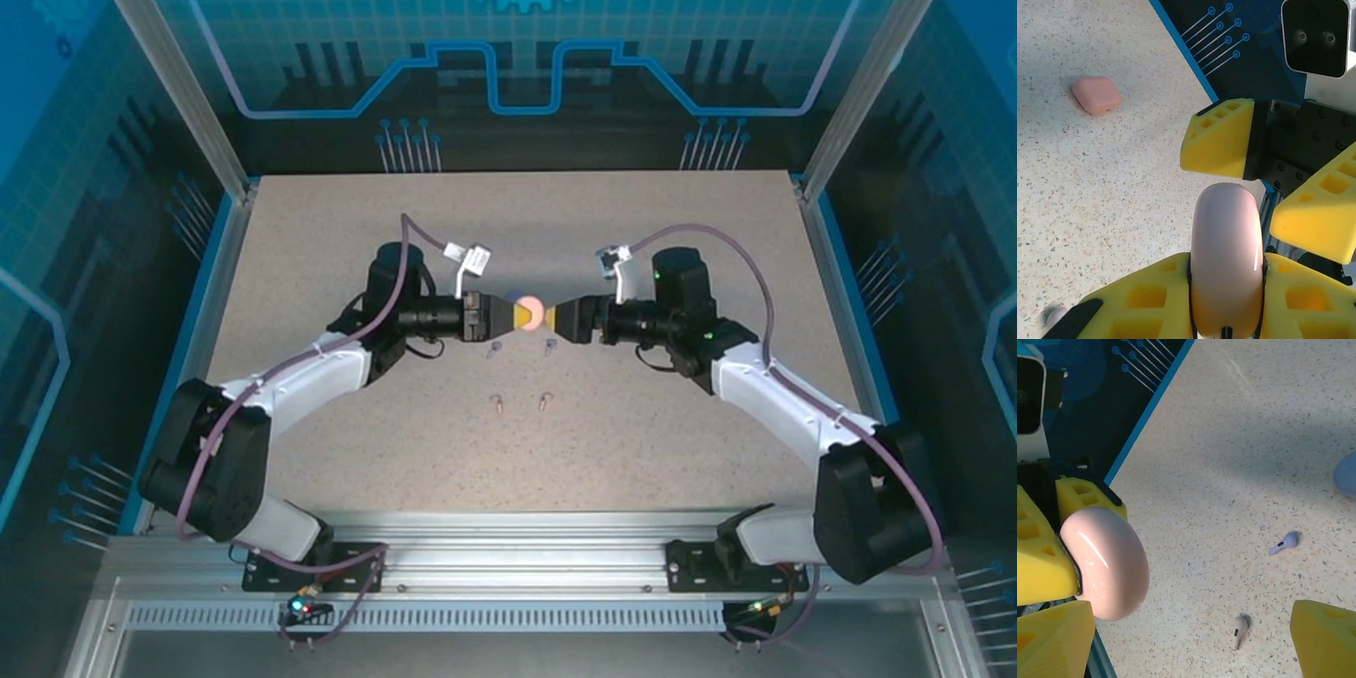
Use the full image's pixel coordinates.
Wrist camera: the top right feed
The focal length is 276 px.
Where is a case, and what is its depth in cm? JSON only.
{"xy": [1227, 254], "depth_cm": 6.9}
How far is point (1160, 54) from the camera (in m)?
0.539
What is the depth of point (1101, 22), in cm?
42.9
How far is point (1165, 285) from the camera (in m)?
0.069
